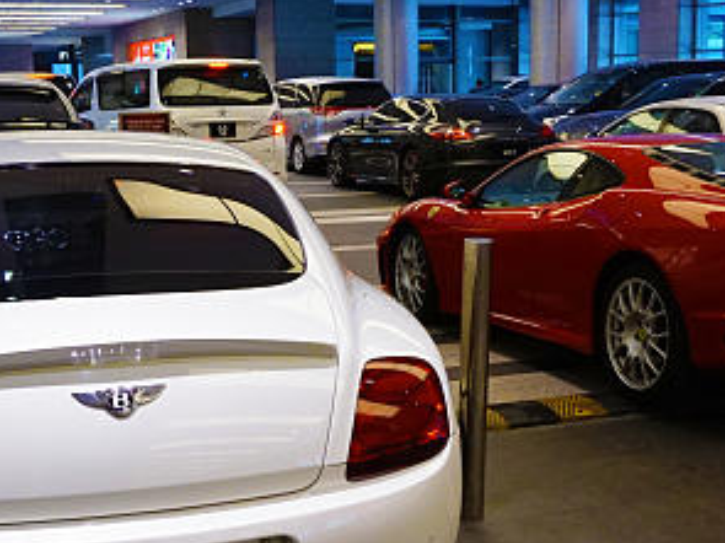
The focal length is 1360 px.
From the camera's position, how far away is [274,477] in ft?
9.73

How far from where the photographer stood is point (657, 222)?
649 cm

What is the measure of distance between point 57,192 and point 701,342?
3387 mm

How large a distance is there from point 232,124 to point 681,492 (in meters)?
11.7

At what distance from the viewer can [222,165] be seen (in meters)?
4.08

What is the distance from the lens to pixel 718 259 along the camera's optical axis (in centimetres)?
611

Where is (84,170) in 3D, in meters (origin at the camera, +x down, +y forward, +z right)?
(-0.29, 3.90, -0.80)

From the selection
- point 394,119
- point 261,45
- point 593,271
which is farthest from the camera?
point 261,45

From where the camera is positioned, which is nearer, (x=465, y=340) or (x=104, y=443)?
(x=104, y=443)

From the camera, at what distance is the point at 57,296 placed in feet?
10.7

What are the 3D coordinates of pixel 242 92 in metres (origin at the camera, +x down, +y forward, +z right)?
(-2.21, 16.79, -1.49)

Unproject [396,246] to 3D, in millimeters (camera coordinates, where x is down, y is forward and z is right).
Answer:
(-164, 9125, 230)

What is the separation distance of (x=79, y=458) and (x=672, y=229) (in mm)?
4154

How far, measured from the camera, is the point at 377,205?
18365mm

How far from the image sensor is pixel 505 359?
26.2 ft

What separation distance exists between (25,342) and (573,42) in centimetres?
3233

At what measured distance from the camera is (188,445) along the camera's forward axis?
9.48 feet

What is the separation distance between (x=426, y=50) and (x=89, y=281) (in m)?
57.1

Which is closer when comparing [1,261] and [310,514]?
[310,514]

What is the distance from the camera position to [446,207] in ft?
27.8

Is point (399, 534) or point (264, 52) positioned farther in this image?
point (264, 52)

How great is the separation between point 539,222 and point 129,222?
3.89 m

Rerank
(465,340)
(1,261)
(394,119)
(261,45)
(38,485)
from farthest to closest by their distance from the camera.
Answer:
(261,45)
(394,119)
(465,340)
(1,261)
(38,485)
